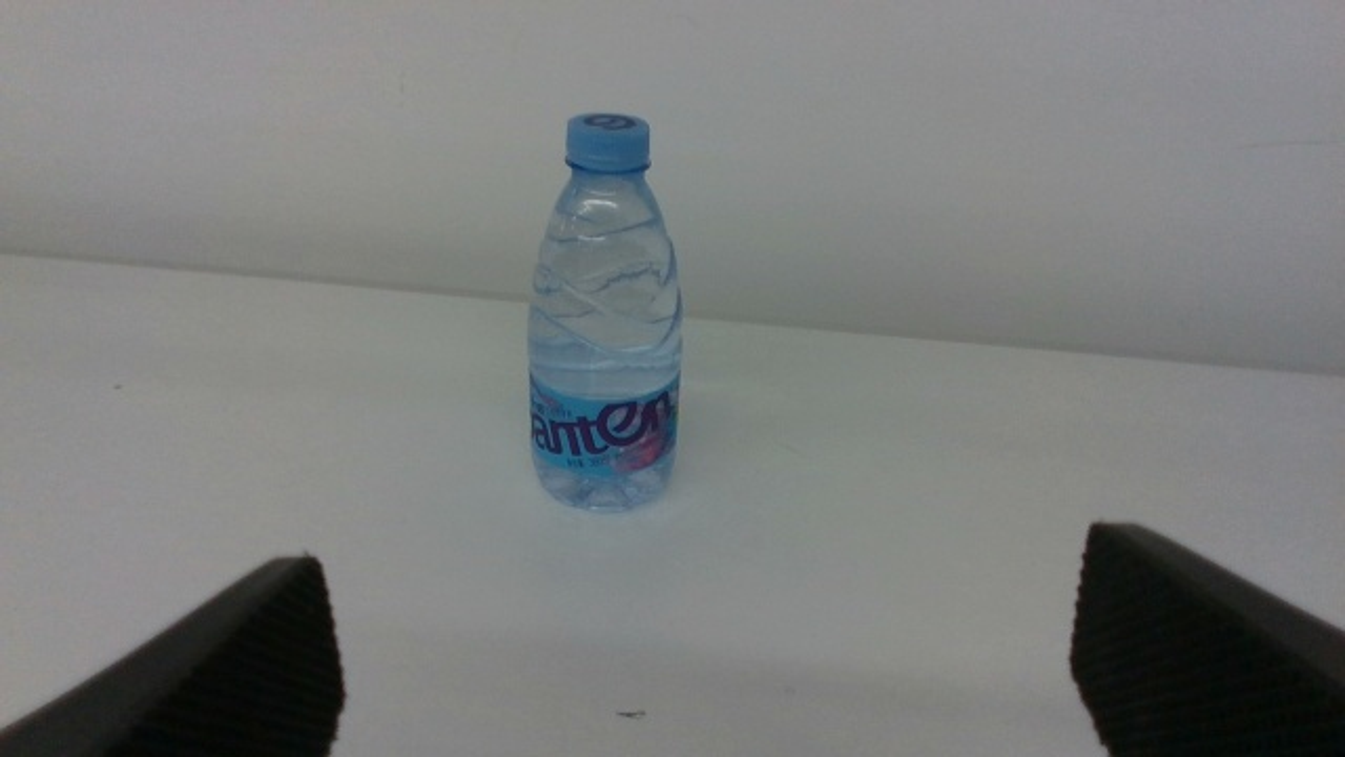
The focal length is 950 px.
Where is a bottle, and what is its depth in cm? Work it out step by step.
Location: (604, 314)
Edge pixels: (604, 114), (604, 509)
Apparent size = 509 − 114 = 395 px
Real size ≈ 16.2 cm
Depth = focal length × real size / apparent size = 950 × 16.2 / 395 = 39.0 cm
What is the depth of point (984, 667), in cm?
34.9
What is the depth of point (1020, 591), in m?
0.387
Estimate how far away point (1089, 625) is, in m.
0.121
